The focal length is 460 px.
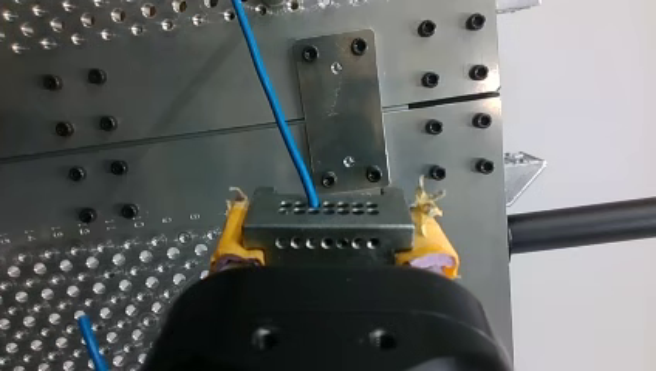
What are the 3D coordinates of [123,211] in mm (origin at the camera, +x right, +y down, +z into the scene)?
(-144, 9, 326)

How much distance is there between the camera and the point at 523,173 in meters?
0.33

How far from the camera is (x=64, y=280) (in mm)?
341

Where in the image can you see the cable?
(273, 96)

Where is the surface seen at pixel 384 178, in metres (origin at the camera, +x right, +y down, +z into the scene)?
(0.036, -0.013, 0.310)

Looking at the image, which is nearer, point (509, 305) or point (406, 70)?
point (406, 70)

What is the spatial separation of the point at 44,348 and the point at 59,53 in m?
0.22

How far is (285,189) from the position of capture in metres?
0.32

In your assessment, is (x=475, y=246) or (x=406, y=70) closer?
(x=406, y=70)

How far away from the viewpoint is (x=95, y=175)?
32.1 cm

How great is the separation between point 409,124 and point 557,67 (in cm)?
12.5

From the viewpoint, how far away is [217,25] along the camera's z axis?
0.967 ft

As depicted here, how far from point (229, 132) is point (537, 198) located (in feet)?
0.77

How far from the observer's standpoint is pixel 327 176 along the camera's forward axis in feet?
1.02

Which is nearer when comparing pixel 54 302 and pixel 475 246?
pixel 475 246

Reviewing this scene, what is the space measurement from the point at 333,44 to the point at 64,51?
0.571 ft

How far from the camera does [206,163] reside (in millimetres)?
316

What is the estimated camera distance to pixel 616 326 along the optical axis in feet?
1.22
